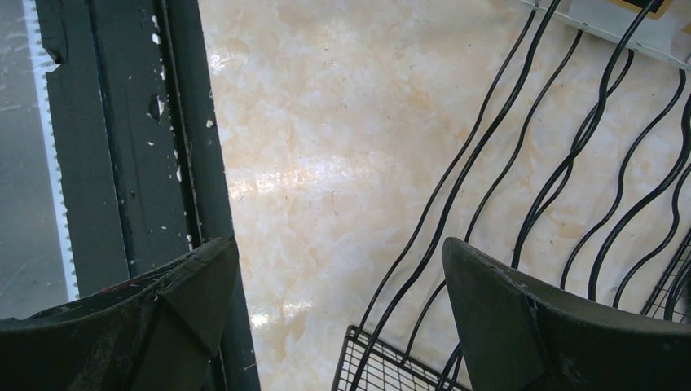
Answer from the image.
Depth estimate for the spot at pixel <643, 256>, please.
Maybe 0.274 meters.
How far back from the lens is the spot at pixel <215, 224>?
Somewhere near 0.319 meters.
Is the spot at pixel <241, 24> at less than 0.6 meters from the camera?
yes
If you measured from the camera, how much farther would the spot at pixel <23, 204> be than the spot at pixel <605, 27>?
It's 0.065 meters farther away.
